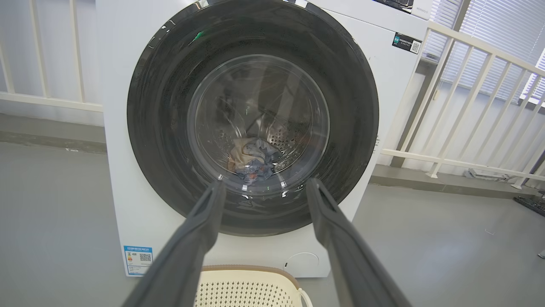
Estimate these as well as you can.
1. camera to the point at x=425, y=170 distance pls
(Unit: metres)
Somewhere near 1.409 m.
2. What's the distance from my viewpoint to the point at x=424, y=74 in metres?
Estimated at 1.125 m.
3. closer one? the point at x=52, y=244 / the point at x=313, y=54
The closer one is the point at x=313, y=54.
4. So which is further, the point at x=188, y=27 or the white railing at x=451, y=163?
It's the white railing at x=451, y=163.
5. Which of the point at x=396, y=190 and the point at x=182, y=190 is at the front, depth-wise?
It looks like the point at x=182, y=190 is nearer.
6. how far away is the white railing at x=451, y=163 from the point at x=424, y=74
(Unit: metres)
About 0.584 m, straight-line.
